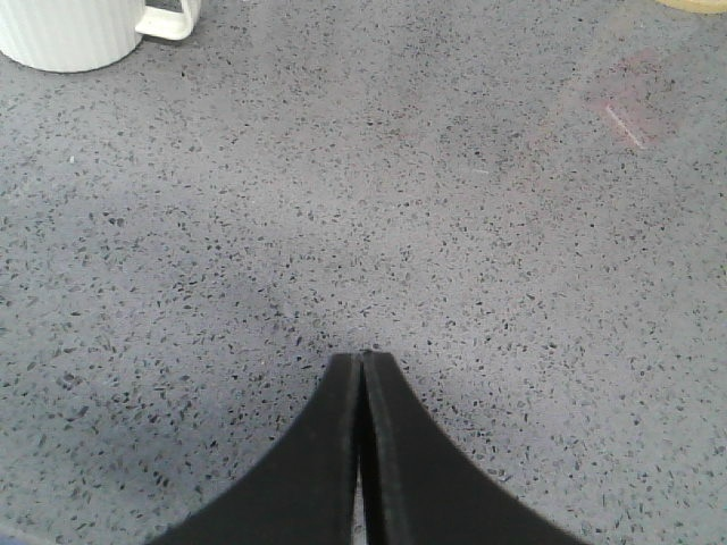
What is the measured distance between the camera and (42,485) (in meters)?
0.189

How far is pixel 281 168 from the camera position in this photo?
0.270 meters

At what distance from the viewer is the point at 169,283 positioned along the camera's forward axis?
0.231m

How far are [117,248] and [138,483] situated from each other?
0.094 metres

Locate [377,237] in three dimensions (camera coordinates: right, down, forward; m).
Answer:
(0.008, -0.010, 0.261)

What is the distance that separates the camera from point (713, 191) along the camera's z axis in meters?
0.319

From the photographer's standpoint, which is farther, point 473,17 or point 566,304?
point 473,17

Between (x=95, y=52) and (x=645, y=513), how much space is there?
0.312m

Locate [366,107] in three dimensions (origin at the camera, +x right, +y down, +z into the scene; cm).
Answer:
(0.3, -8.1, 30.0)

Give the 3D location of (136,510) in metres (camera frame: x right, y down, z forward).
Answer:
(-0.075, 0.085, 0.190)

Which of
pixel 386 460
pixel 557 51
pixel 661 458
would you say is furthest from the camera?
pixel 557 51

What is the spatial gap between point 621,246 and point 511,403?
0.110 m

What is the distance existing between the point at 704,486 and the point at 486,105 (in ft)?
0.697

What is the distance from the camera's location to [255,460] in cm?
20.5

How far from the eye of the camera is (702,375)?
0.847 feet

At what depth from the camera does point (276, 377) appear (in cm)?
22.0

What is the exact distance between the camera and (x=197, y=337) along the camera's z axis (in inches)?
8.75

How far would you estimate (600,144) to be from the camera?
0.320m

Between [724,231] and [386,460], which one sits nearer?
[386,460]

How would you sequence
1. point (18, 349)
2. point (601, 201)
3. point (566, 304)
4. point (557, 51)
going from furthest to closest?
1. point (557, 51)
2. point (601, 201)
3. point (566, 304)
4. point (18, 349)

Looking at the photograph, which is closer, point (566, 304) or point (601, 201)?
point (566, 304)

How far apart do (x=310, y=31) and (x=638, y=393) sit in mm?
252

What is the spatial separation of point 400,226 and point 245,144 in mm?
85
